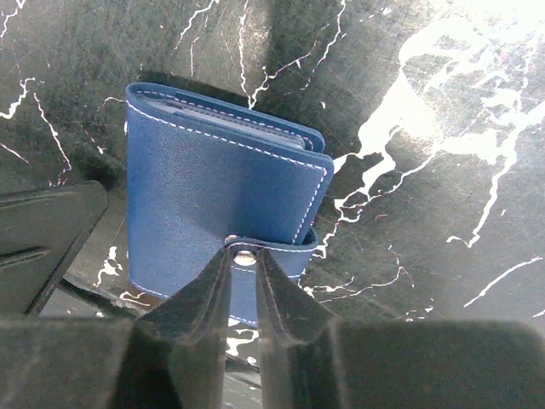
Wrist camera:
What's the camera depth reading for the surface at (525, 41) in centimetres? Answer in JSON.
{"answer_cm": 11.1}
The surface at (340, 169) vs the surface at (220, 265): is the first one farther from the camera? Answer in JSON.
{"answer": true}
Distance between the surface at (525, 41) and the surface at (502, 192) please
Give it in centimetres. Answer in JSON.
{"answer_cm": 5.3}
